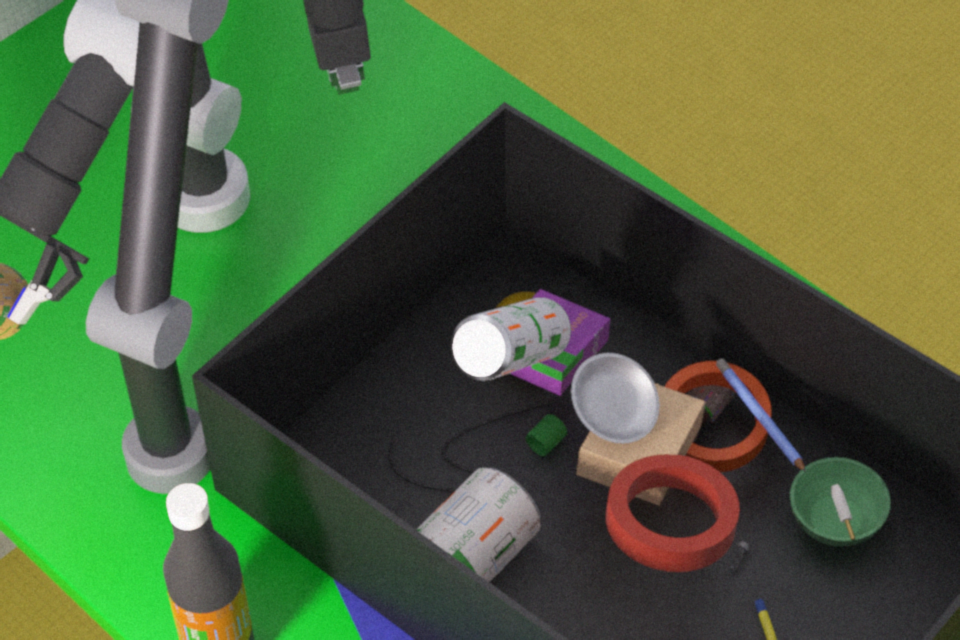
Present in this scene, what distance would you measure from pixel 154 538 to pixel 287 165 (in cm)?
44.3

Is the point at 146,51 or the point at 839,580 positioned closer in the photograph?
the point at 146,51

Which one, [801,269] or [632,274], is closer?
[632,274]

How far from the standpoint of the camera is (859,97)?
3.29 metres

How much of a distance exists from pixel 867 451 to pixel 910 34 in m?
1.60

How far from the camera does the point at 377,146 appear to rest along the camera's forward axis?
2162 mm

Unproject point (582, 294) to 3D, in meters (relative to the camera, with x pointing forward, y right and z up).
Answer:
(2.038, 0.096, 0.024)

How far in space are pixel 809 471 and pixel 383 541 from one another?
394mm

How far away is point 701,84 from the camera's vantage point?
331.5 cm

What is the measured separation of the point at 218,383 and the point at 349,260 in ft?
0.54

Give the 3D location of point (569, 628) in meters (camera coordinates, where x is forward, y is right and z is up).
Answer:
(1.818, 0.075, -0.259)

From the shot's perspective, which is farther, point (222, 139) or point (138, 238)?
point (222, 139)

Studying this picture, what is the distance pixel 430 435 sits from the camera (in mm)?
1942

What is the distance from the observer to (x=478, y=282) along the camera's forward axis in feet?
6.72

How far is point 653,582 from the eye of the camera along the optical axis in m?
1.84

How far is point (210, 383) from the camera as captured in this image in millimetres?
1773

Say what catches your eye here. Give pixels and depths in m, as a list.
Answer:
- cap (546,435): 1.911 m

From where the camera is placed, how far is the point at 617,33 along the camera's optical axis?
133.28 inches
